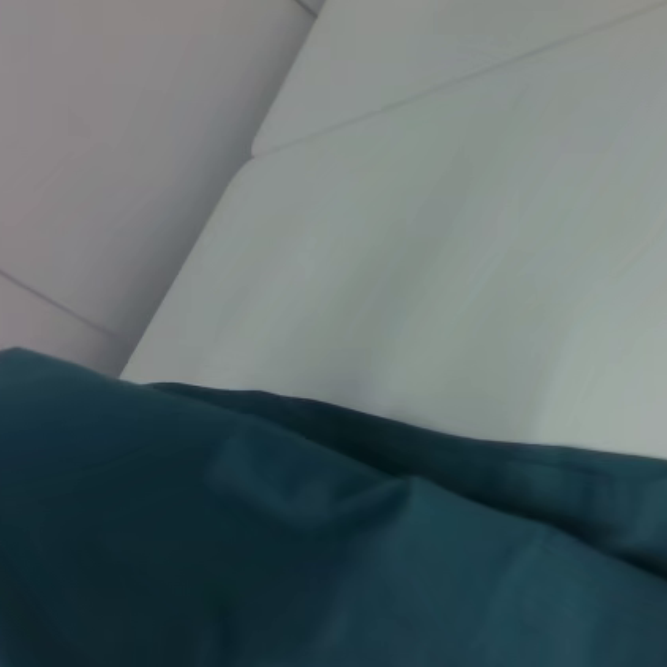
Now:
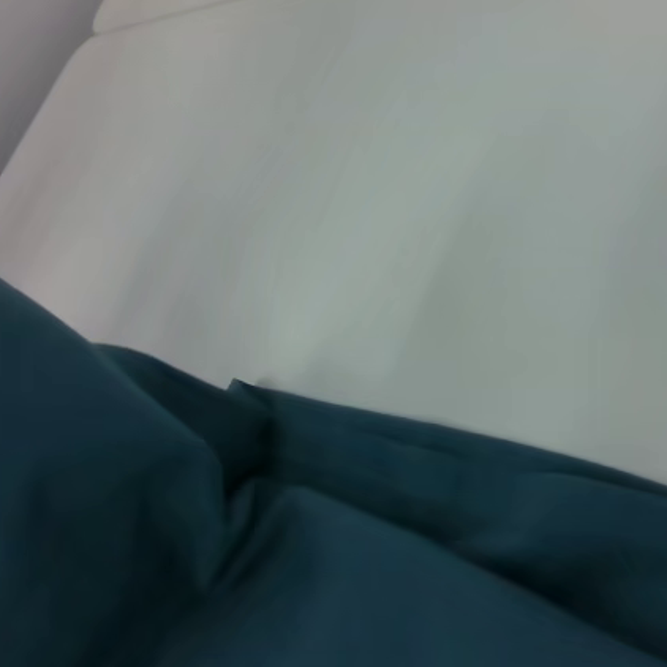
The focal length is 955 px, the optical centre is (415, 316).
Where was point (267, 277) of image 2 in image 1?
[410, 340]
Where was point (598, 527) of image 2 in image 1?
out of view
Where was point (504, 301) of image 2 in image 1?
[625, 337]
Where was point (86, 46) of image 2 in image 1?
[246, 166]
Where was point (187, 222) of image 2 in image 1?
[338, 302]
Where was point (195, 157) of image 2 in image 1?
[343, 247]
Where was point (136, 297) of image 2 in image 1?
[295, 371]
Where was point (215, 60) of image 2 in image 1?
[359, 165]
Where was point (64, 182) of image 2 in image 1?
[229, 282]
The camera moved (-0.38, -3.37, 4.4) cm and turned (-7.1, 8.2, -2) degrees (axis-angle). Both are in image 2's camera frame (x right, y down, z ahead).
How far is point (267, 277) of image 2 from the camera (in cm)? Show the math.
Match in image 1: (410, 340)
Lens distortion: small
Without the rotation = (410, 340) rotated by (7.1, -8.2, 2) degrees = (273, 218)
Shift in y = 218 − 277 = -59 px
Pixels from centre = 218 − 316 = -98 px
Depth = (focal length × move down − pixels from centre × move ahead) / shift = (955 × (-3.37) − (-98) × 4.4) / (-59) = (-3218.35 − (-431.2)) / (-59) = -2787.15 / (-59) = 47.2 cm
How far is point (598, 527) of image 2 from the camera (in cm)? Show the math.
Match in image 1: out of view, so can't triangulate
Estimated depth ≈ 28.2 cm
